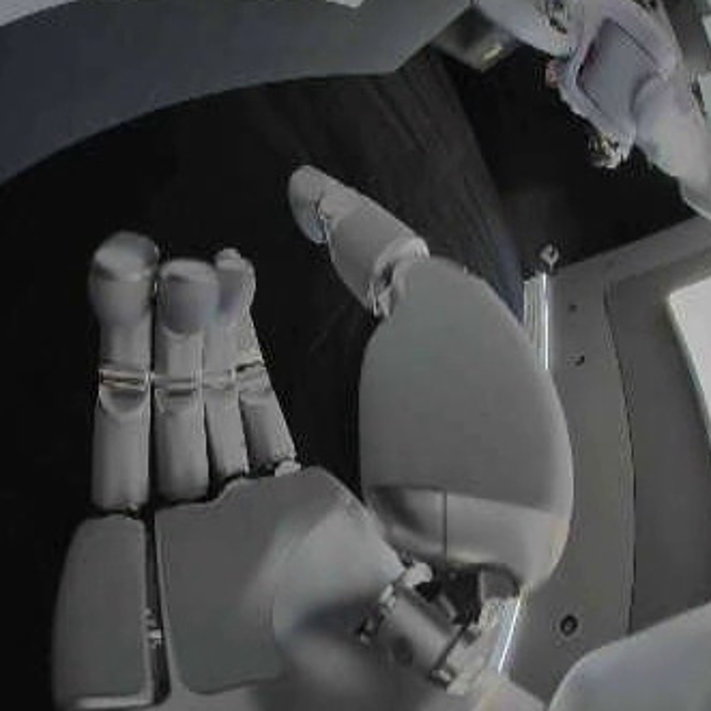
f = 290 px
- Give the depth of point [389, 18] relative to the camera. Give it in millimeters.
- 354 millimeters
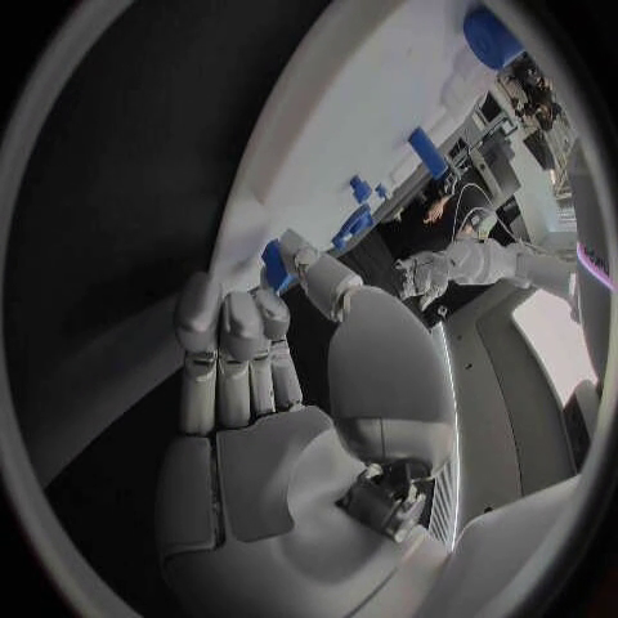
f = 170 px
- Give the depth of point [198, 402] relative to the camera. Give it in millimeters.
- 70 millimeters
